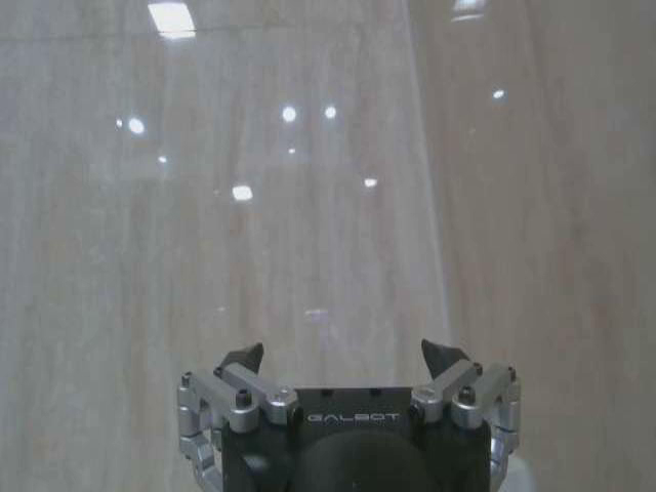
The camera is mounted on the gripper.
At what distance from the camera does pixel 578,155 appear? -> Its depth is about 25.2 centimetres.
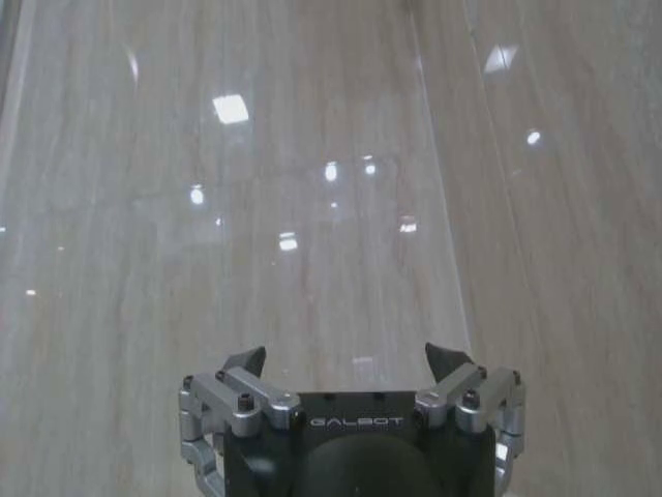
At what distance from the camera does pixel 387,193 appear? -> Its depth is about 71.6 centimetres.
